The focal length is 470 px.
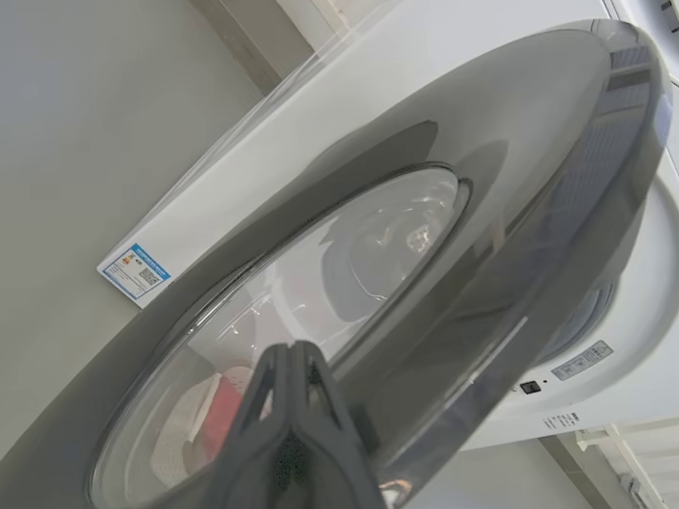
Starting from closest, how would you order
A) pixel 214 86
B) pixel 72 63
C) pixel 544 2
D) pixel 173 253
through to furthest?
pixel 544 2 < pixel 173 253 < pixel 72 63 < pixel 214 86

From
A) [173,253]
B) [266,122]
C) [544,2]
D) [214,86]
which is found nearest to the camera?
[544,2]

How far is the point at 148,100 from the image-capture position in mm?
871

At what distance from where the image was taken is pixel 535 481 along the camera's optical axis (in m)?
1.520

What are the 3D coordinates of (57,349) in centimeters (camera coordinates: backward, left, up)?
(-58.5, 37.0, -12.6)

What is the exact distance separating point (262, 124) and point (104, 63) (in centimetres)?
53.5

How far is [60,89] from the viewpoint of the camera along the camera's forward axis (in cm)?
73.4

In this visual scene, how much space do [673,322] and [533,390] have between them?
197 mm

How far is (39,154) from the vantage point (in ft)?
2.202

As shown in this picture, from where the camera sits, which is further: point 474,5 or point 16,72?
point 16,72

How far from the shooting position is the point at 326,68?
0.421 meters

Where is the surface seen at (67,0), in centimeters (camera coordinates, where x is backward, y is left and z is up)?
(-81.1, 48.5, 45.6)

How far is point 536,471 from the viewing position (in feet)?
5.119

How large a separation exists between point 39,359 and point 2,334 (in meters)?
0.054

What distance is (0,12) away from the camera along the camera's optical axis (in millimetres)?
699

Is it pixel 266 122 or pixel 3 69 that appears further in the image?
pixel 3 69

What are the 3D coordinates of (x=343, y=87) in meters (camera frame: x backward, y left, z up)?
(-0.419, -0.003, 0.146)

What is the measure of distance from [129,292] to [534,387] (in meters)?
0.588

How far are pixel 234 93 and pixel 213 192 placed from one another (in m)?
0.608

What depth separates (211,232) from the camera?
56.3 cm

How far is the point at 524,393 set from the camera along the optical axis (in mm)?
643

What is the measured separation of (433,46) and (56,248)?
1.837 ft
